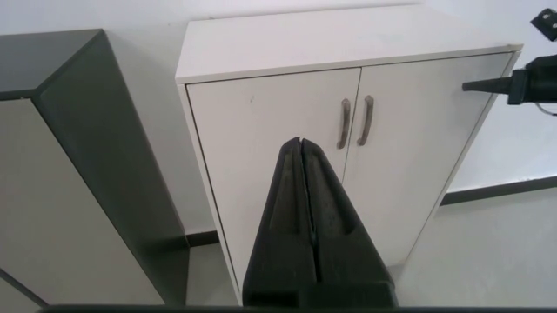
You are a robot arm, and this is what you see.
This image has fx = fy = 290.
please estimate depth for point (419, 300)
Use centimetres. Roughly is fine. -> 91 centimetres.
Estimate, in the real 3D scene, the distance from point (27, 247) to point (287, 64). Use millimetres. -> 580 millimetres.
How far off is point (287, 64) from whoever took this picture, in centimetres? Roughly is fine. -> 39 centimetres.
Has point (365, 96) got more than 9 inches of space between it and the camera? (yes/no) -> Yes.
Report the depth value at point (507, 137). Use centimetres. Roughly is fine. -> 102 centimetres.
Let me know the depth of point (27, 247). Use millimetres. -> 540 millimetres.
